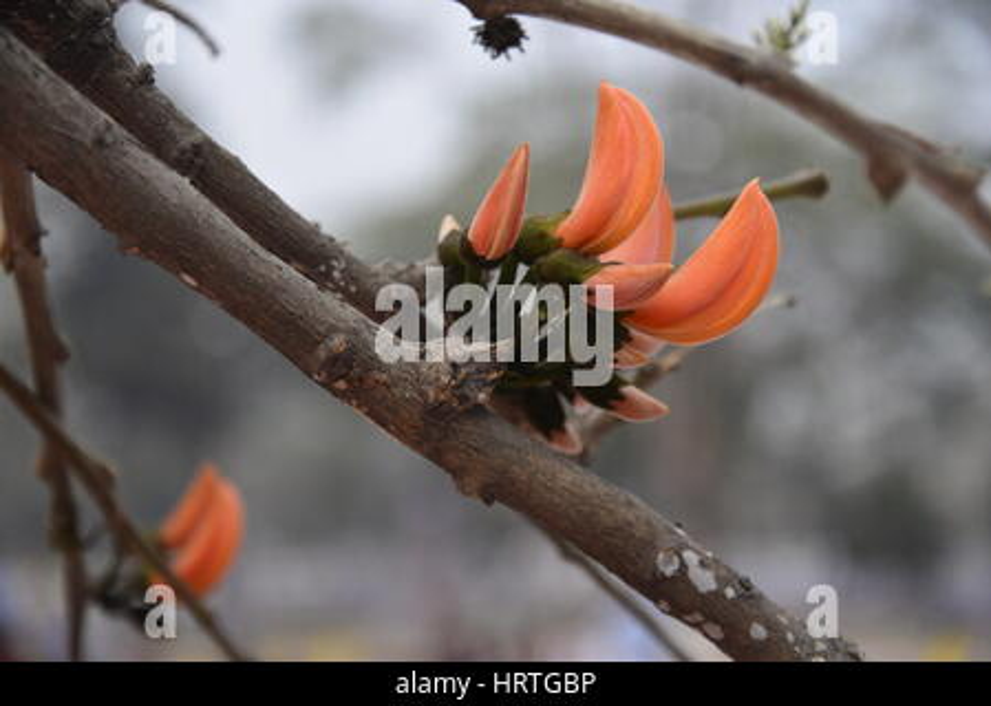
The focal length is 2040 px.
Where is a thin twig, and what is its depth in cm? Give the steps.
Position in the image: (771, 190)
Opposite edges: (674, 212), (828, 179)
Size in pixels = √((828 - 674)² + (212 - 179)²) = 157 px
Actual size ≈ 5.0 cm
Depth = focal length × actual size / size in pixels = 2040 × 5.0 / 157 = 65.0 cm
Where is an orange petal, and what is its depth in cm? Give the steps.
Position in the image: (616, 175)
Opposite edges: (594, 252), (636, 100)
Size in pixels = √((636 - 594)² + (252 - 100)²) = 158 px
Actual size ≈ 4.0 cm
Depth = focal length × actual size / size in pixels = 2040 × 4.0 / 158 = 51.6 cm
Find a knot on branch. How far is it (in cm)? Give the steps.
Position in the image: (464, 389)
Opposite edges: (429, 411), (502, 367)
Size in pixels = √((502 - 429)² + (411 - 367)²) = 85 px
Actual size ≈ 2.0 cm
Depth = focal length × actual size / size in pixels = 2040 × 2.0 / 85 = 48.0 cm
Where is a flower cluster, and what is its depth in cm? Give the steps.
Position in the image: (616, 261)
Opposite edges: (457, 279), (775, 239)
Size in pixels = √((775 - 457)² + (279 - 239)²) = 321 px
Actual size ≈ 8.1 cm
Depth = focal length × actual size / size in pixels = 2040 × 8.1 / 321 = 51.5 cm
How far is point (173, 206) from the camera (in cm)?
45.7
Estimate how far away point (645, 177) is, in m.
0.515
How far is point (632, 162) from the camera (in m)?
0.514
